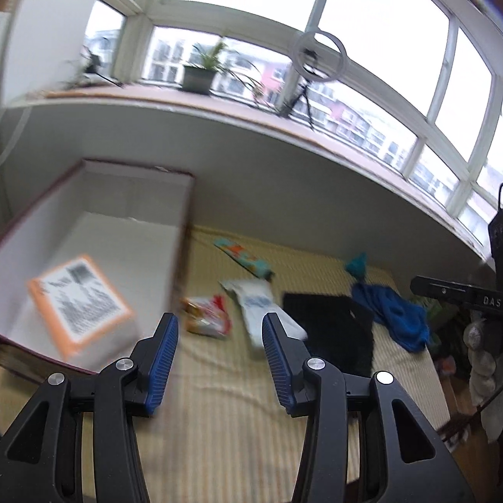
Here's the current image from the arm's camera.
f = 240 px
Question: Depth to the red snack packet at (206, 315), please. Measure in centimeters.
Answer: About 27.5 centimeters.

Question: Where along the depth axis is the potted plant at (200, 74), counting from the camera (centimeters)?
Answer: About 70.8 centimeters.

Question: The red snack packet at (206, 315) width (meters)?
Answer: About 0.052 meters.

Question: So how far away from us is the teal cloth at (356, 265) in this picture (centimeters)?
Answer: About 42.6 centimeters.

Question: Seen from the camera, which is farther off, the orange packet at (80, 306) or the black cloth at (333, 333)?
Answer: The black cloth.

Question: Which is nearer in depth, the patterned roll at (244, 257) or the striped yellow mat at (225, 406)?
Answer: The striped yellow mat.

